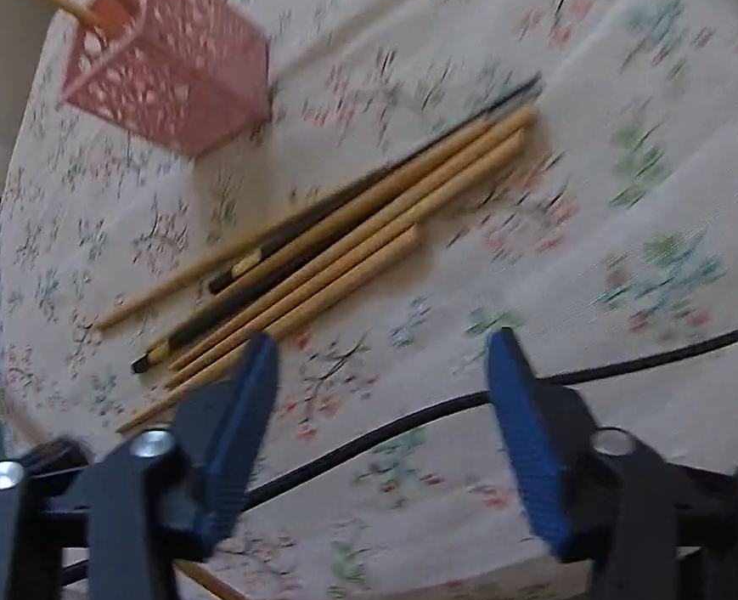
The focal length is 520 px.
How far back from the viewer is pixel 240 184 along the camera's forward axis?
0.280 meters

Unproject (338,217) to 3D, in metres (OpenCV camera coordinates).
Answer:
(-0.014, -0.038, 0.240)

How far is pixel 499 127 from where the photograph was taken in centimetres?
20.7

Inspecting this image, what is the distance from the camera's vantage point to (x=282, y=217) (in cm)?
26.3

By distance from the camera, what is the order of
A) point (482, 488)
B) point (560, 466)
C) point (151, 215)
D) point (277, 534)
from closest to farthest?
point (560, 466)
point (482, 488)
point (277, 534)
point (151, 215)

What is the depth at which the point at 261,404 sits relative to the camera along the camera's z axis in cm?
10.6

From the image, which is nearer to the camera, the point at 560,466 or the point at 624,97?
the point at 560,466

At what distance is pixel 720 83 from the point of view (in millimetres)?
162

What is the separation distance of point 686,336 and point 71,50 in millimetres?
322

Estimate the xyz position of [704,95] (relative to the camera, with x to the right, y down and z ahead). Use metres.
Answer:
(0.135, -0.076, 0.166)

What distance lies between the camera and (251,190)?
0.276m

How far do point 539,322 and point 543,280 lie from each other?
16 mm

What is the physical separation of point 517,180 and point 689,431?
12.2cm

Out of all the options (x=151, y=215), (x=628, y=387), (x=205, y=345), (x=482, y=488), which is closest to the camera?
(x=628, y=387)

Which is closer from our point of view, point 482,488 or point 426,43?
point 482,488

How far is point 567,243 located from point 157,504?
6.76 inches

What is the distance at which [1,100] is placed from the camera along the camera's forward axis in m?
0.644

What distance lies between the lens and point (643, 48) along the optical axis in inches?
7.06

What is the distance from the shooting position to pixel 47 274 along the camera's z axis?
385 millimetres

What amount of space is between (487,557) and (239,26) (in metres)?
0.297

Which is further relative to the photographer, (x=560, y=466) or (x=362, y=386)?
(x=362, y=386)

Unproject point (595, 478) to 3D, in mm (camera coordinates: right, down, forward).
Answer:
(35, 29, 74)

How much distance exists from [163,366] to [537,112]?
24.6cm
